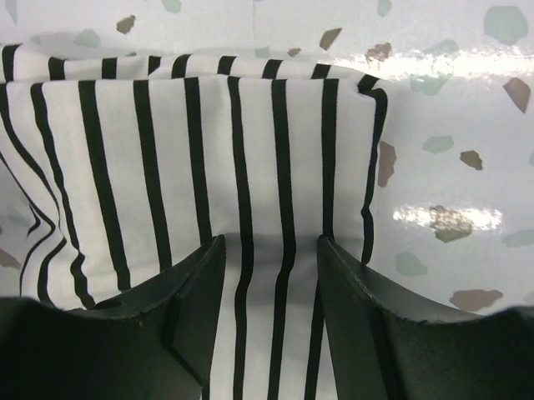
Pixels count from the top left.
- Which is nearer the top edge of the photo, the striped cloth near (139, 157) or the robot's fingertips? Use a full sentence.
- The striped cloth near (139, 157) is closer to the top edge than the robot's fingertips.
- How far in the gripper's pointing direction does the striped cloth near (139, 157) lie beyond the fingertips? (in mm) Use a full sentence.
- Along where the gripper points, the separation between its tips and the striped cloth near (139, 157) is 21 millimeters.
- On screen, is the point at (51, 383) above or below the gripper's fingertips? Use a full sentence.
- The point at (51, 383) appears below the gripper's fingertips in the camera image.
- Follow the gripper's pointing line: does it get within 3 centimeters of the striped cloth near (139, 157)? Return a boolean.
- false
